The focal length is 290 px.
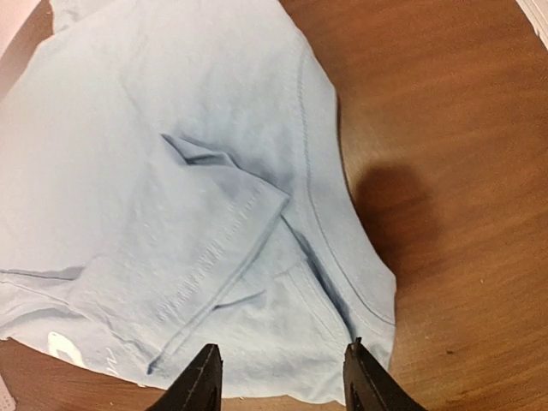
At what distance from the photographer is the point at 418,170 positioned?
0.14 meters

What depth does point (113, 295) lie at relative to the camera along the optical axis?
200 millimetres

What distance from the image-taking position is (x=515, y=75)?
0.373ft

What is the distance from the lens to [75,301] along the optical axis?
0.22m

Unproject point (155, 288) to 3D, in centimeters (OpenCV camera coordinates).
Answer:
(-8.6, 5.9, 18.5)

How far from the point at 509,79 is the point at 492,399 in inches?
7.63

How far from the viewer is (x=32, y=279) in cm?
24.8

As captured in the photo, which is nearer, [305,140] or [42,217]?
[305,140]

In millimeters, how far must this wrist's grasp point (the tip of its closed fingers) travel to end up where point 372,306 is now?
69

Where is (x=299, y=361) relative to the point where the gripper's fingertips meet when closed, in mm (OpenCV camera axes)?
(11, 40, 64)

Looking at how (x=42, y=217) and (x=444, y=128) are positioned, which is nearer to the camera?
(x=444, y=128)

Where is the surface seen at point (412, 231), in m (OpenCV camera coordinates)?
(0.068, 0.014, 0.137)

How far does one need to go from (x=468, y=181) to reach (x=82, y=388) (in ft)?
1.34

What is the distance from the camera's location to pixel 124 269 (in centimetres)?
19.3

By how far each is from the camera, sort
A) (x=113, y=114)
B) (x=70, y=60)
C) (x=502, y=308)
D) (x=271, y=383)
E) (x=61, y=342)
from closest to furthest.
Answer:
(x=502, y=308), (x=271, y=383), (x=113, y=114), (x=70, y=60), (x=61, y=342)

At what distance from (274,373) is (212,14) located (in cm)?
23.8

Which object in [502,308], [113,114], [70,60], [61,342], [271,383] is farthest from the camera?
[61,342]

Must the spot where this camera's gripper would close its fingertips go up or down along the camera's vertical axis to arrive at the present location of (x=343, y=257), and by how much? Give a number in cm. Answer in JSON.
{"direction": "up", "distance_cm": 2.7}

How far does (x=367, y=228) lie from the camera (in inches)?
5.66

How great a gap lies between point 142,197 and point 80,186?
80mm

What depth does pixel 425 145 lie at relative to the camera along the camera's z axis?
0.13 metres

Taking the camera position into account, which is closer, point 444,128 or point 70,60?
point 444,128

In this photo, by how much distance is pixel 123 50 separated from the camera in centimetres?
19.0

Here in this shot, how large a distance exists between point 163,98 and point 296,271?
0.14 metres

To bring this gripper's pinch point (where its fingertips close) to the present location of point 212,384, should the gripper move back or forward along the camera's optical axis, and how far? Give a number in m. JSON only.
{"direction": "back", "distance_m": 0.018}

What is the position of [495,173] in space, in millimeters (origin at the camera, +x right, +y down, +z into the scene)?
(113, -16, 122)

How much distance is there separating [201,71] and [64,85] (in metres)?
0.17
